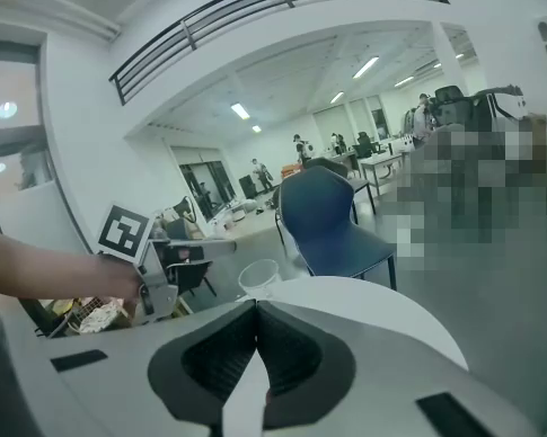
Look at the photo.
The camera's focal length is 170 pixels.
**Question:** Is the camera more than 3 m away from the spot at pixel <262, 181>? Yes or no?
**Answer:** yes

**Question:** Estimate the camera's range to the spot at pixel <314, 214>. Reply in plain English.
**Answer:** Measured from the camera, the spot at pixel <314, 214> is 1.02 m away.

**Question:** how far away is the spot at pixel <227, 273> from the camera in this shot
Reply in plain English.
**Answer:** The spot at pixel <227, 273> sits 2.28 m from the camera.

**Question:** Is the spot at pixel <195, 175> at less than 6 m from the camera? Yes or no?
**Answer:** yes

**Question:** Checking: how far is the spot at pixel <205, 121> from my camera right now? Reply in plain English.
**Answer:** From the viewpoint of this photo, the spot at pixel <205, 121> is 4.00 m away.

**Question:** Which has the lower depth value, the spot at pixel <241, 188> or the spot at pixel <250, 106>? Reply in plain English.
**Answer:** Weighing the spot at pixel <241, 188> against the spot at pixel <250, 106> for camera distance, the nearer is the spot at pixel <250, 106>.

